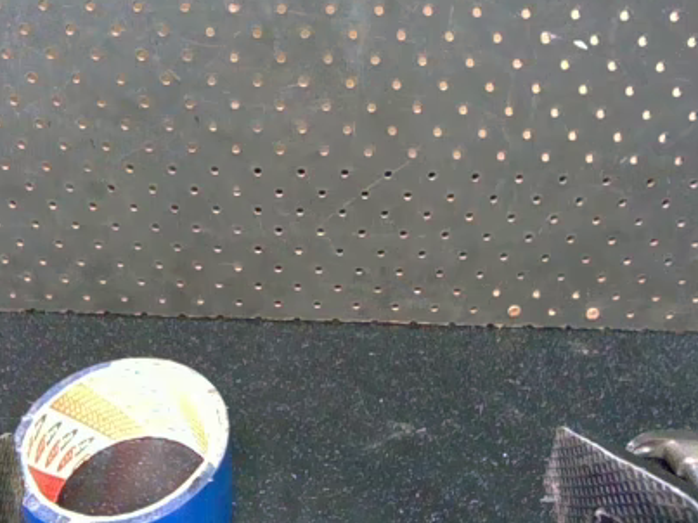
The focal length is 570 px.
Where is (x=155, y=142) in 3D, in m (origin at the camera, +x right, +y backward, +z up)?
(-0.114, -0.322, 0.070)

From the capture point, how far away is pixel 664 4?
305 mm

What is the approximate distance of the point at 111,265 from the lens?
35.6cm

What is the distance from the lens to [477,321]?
38.6 cm

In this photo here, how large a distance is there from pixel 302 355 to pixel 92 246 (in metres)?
0.152

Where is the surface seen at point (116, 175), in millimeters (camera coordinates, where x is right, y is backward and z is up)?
(-140, -330, 52)

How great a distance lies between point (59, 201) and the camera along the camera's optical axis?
0.336 m

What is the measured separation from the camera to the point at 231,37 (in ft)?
0.981

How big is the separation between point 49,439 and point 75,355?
0.344 feet

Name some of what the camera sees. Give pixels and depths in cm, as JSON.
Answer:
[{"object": "hammer", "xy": [695, 456], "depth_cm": 29.0}, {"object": "blue tape roll", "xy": [129, 470], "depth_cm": 26.6}]

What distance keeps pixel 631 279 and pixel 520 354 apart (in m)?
0.084

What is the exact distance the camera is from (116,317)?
369mm

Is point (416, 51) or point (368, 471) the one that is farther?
point (416, 51)

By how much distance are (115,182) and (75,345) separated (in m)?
0.107

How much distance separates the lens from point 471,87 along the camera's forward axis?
12.50 inches

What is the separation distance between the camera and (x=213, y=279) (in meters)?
0.364

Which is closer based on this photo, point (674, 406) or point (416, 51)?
point (416, 51)

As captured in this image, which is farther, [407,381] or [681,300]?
[681,300]
